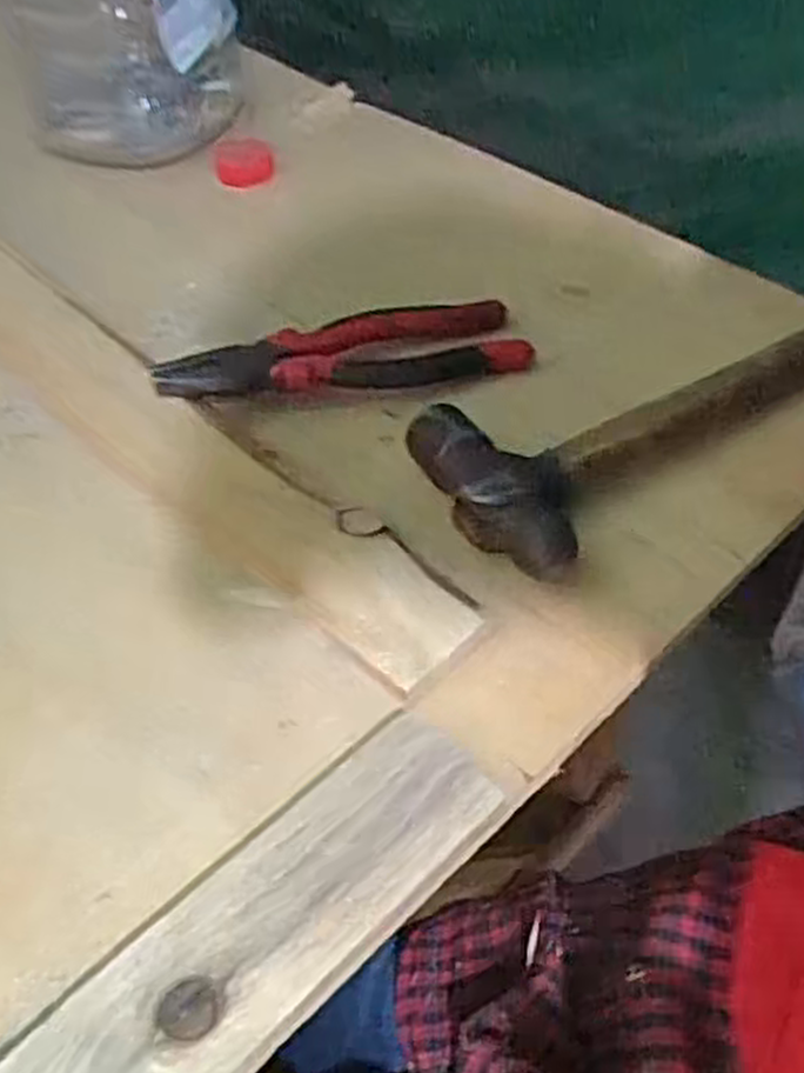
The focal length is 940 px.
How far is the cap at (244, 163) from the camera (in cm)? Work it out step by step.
Edges: (213, 163), (275, 163)
Real size across the line of sight ≈ 4.0 cm
Size in pixels = 275 − 213 = 62 px
Depth = focal length × real size ÷ size in pixels = 940 × 4.0 ÷ 62 = 60.6 cm
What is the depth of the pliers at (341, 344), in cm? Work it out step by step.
Edges: (150, 374), (528, 341)
Real size across the line of sight ≈ 19.7 cm
Size in pixels = √((528 − 150)² + (374 − 341)²) = 379 px
Depth = focal length × real size ÷ size in pixels = 940 × 19.7 ÷ 379 = 48.9 cm
